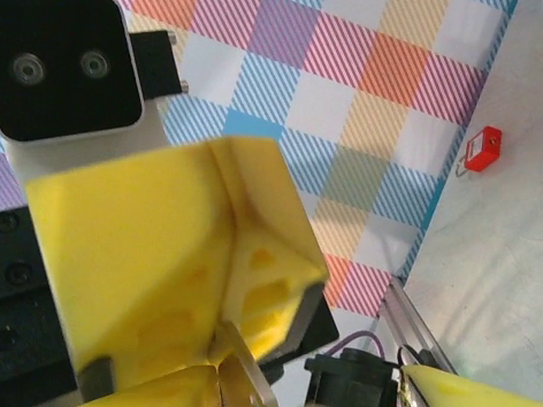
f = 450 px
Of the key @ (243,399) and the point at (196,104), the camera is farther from the point at (196,104).
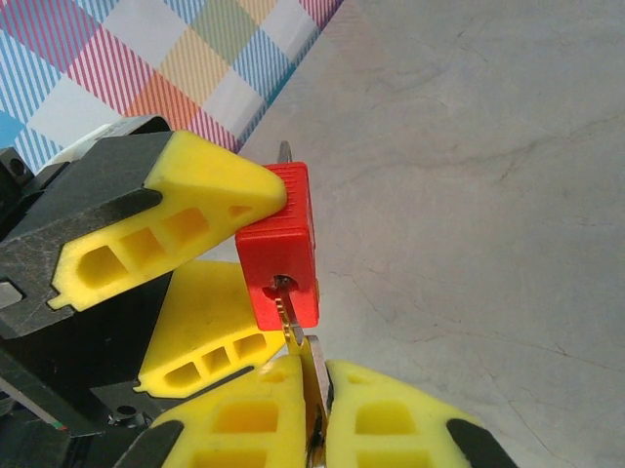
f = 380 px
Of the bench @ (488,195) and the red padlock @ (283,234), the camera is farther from the bench.
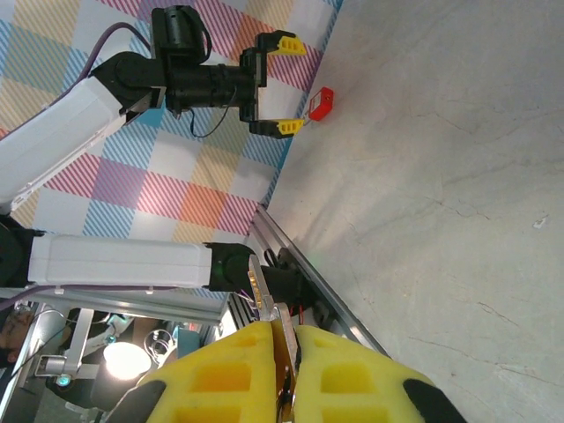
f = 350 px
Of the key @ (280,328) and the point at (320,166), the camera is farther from the point at (320,166).
